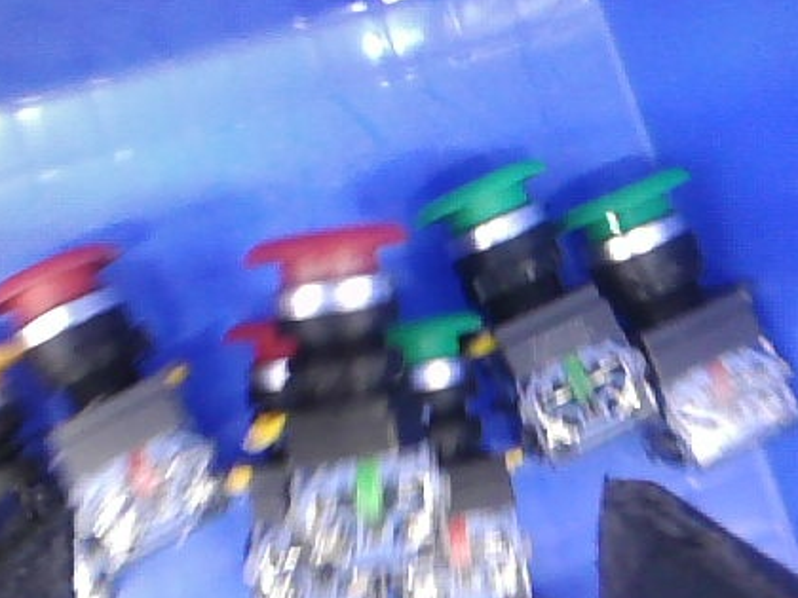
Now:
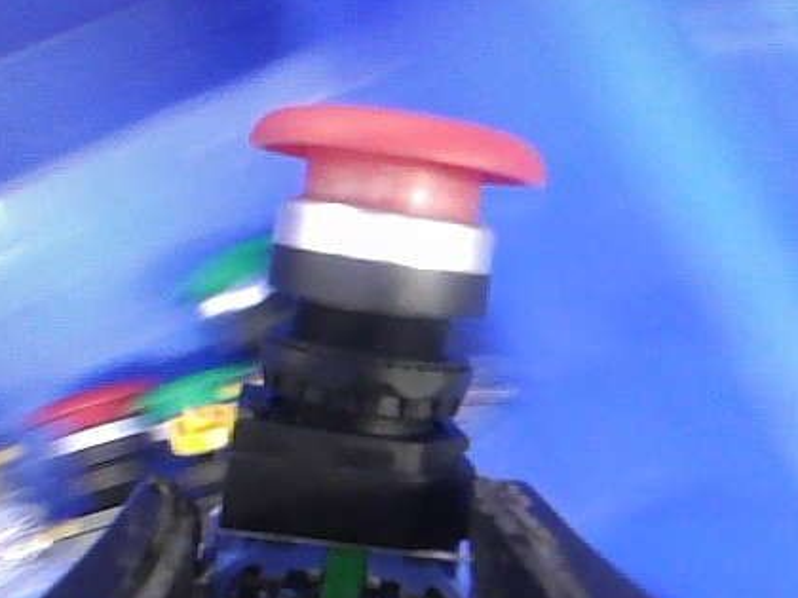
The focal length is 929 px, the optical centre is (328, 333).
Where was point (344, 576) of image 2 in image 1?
moved
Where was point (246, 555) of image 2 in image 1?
moved
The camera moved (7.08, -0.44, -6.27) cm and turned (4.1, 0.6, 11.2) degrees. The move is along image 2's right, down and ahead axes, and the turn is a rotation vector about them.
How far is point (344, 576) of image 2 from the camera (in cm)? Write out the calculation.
Match in image 1: it moved, so can't triangulate
Depth by eye ≈ 11.1 cm
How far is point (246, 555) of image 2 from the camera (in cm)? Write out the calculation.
Match in image 1: it moved, so can't triangulate
Depth by eye ≈ 11.3 cm
